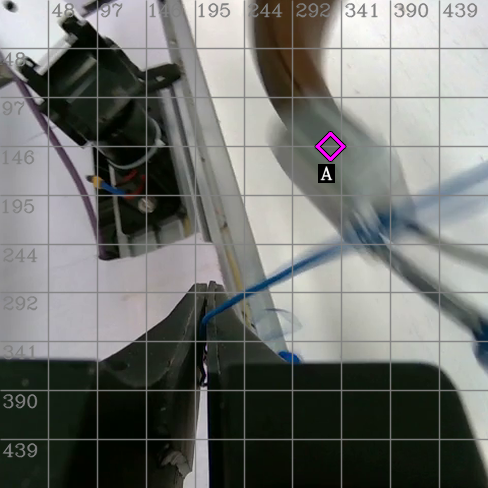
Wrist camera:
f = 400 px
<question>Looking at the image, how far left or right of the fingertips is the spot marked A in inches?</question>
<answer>Roughly 1.1in right for the spot marked A.</answer>
